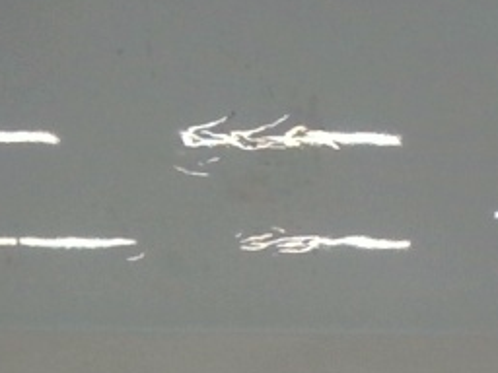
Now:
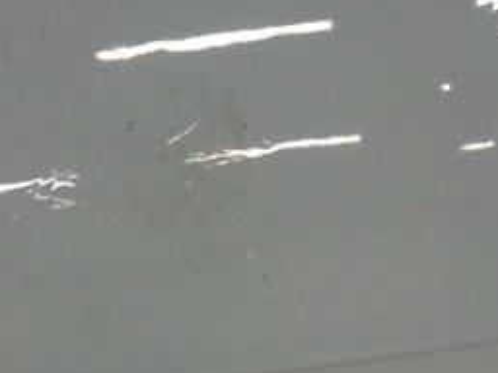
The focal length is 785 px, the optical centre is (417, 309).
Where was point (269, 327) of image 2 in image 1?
[311, 296]
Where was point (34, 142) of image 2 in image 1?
[154, 117]
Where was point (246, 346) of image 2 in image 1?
[289, 310]
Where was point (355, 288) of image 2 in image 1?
[388, 274]
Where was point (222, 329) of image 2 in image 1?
[273, 292]
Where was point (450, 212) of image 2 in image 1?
[476, 222]
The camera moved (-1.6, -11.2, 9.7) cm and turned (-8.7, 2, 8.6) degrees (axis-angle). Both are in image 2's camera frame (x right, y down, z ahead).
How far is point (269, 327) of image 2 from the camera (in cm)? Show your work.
Match in image 1: (311, 296)
Lens distortion: small
With the camera's turn undone = (311, 296) rotated by (8.7, -2, -8.6) degrees = (272, 194)
Disparity in y = 194 - 327 = -133 px
Pixels from centre = 194 - 309 = -115 px
Depth = (focal length · move down - pixels from centre · move ahead) / disparity = (785 · (-11.2) - (-115) · 9.7) / (-133) = (-8792 - (-1115.5)) / (-133) = -7676.5 / (-133) = 57.7 cm
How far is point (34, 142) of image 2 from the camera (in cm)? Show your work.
Match in image 1: (154, 117)
Lens distortion: small
With the camera's turn undone = (154, 117) rotated by (8.7, -2, -8.6) degrees = (73, 29)
Disparity in y = 29 - 142 = -113 px
Pixels from centre = 29 - 309 = -280 px
Depth = (focal length · move down - pixels from centre · move ahead) / disparity = (785 · (-11.2) - (-280) · 9.7) / (-113) = (-8792 - (-2716)) / (-113) = -6076 / (-113) = 53.8 cm
